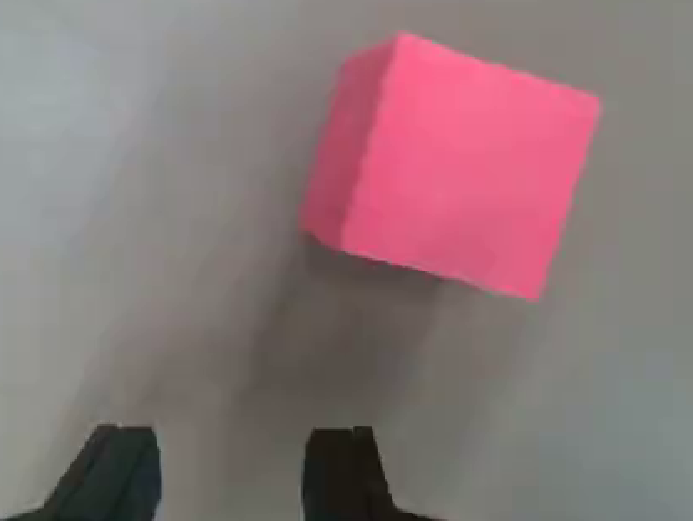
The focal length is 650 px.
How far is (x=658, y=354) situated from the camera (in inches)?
11.05

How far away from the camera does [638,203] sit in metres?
0.265

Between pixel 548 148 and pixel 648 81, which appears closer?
pixel 548 148

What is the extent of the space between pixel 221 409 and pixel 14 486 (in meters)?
0.080

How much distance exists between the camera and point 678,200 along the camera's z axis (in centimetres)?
26.9

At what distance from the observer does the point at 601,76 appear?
251 mm

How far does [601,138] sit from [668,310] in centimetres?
7.8

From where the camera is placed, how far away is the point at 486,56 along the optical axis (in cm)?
23.8

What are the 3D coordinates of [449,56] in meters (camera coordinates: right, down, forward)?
(0.026, -0.053, 0.171)

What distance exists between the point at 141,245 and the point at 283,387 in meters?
0.074

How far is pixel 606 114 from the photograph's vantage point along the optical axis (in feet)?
0.833

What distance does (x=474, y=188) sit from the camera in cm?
17.9

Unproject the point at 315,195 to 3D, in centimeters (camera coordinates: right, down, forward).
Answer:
(-1.1, -2.1, 21.3)

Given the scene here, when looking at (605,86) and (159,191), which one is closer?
(159,191)

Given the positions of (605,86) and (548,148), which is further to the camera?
(605,86)

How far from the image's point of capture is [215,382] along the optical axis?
235 mm

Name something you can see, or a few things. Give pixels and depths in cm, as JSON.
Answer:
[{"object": "red cube", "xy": [451, 166], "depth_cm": 17.6}]

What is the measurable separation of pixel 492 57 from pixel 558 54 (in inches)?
1.01
